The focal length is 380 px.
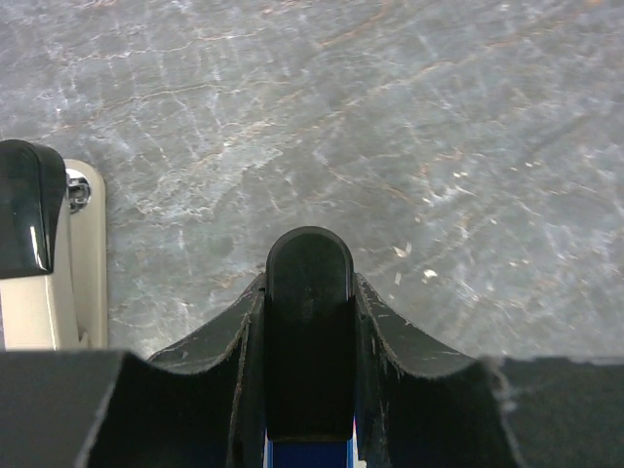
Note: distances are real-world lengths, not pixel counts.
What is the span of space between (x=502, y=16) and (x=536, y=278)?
20.9 cm

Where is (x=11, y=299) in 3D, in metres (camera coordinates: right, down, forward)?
(-0.142, 0.030, 0.174)

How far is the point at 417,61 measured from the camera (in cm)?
28.4

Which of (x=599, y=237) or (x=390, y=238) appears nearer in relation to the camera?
(x=390, y=238)

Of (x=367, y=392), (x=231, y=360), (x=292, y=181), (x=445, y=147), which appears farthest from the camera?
(x=445, y=147)

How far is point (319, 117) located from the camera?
0.264 metres

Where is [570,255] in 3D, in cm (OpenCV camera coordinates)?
(18.7, 1.5, 28.0)

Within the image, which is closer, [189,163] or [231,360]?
[231,360]

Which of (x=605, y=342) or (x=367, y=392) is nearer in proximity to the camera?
(x=367, y=392)

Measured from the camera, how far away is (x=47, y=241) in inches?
6.94

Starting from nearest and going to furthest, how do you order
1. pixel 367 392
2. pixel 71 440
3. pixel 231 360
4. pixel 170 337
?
pixel 71 440, pixel 231 360, pixel 367 392, pixel 170 337

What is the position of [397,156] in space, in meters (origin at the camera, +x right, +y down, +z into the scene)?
(0.056, -0.055, 0.269)

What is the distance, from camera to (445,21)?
0.293 m

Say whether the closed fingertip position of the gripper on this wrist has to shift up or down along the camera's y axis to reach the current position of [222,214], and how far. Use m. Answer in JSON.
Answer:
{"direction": "up", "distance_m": 0.032}

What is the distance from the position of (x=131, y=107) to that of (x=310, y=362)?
21.3 centimetres

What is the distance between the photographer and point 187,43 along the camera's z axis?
0.257 metres

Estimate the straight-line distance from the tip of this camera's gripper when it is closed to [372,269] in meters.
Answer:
0.111

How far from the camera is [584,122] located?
30.1 cm

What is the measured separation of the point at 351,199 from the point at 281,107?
0.079m

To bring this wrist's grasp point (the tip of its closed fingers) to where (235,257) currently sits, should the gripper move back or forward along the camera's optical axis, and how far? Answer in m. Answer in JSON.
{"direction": "forward", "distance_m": 0.091}

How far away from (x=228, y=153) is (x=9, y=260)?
13.1cm

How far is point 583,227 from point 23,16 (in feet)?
1.354

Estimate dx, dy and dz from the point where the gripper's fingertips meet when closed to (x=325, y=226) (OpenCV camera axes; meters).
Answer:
(0.007, -0.025, 0.103)

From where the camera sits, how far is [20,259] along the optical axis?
17.2 cm

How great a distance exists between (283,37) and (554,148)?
0.724 ft

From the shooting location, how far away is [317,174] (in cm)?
25.8

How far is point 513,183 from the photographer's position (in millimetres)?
281
